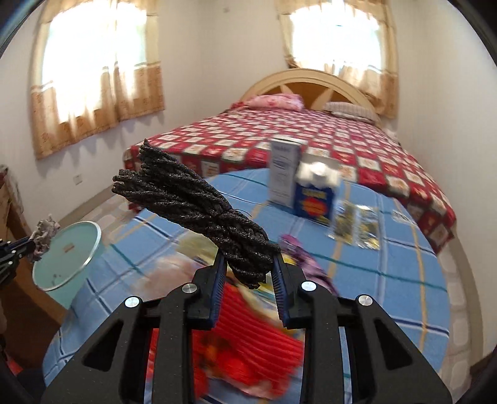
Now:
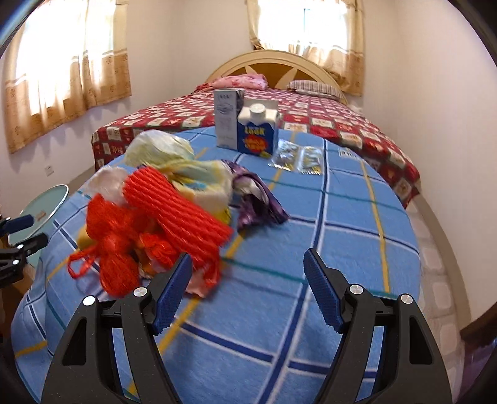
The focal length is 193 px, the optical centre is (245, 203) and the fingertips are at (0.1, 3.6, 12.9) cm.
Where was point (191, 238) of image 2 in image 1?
[270, 366]
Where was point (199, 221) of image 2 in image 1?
[280, 351]
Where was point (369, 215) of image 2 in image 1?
[417, 301]
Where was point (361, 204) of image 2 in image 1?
[412, 286]
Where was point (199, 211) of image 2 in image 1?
[278, 338]
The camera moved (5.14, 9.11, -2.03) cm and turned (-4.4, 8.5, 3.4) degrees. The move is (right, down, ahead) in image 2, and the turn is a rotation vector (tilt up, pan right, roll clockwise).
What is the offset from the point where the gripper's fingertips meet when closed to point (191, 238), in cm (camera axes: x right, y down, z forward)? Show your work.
Same point in image 1: (270, 366)
Lens distortion: too large to triangulate
Depth by eye ≈ 14.3 cm
Right of the camera ≈ -4.2 cm
Down from the camera ≈ 2.7 cm
Offset = (right, down, depth) - fingertips = (-4.2, 2.7, 14.3) - (0.1, 3.6, 12.9) = (-4.3, -0.9, 1.4) cm
If I closed now, would that point be between the fingertips? no
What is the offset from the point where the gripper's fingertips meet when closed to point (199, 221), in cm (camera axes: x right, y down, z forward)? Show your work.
Same point in image 1: (280, 351)
Lens distortion: too large to triangulate
Depth by eye ≈ 15.0 cm
Right of the camera = (x - centre x) · depth / focal length = (199 - 245) · 15.0 / 193 = -3.6 cm
Down from the camera = (y - centre y) · depth / focal length = (221 - 203) · 15.0 / 193 = 1.4 cm
Offset = (right, down, depth) - fingertips = (-3.6, 1.4, 15.0) - (0.1, 3.6, 12.9) = (-3.7, -2.2, 2.1) cm
If I closed now, would that point be between the fingertips? no
